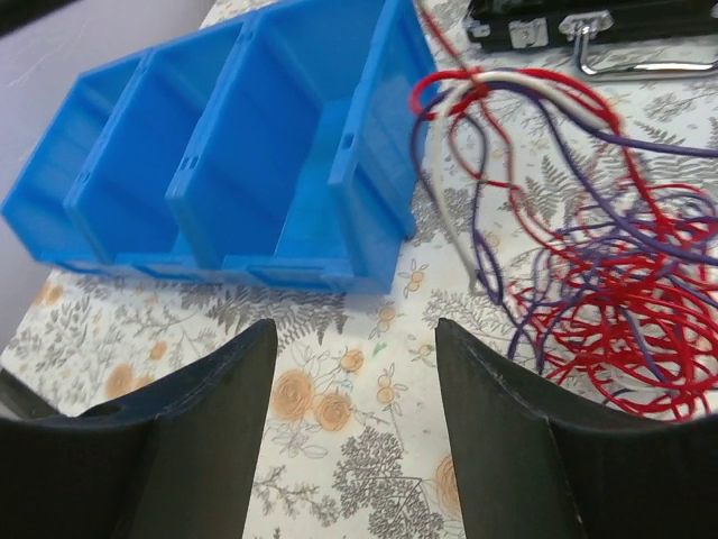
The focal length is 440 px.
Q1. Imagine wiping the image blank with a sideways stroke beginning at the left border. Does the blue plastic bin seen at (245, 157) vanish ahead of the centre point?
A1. yes

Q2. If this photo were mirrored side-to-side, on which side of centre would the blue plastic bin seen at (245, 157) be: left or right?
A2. right

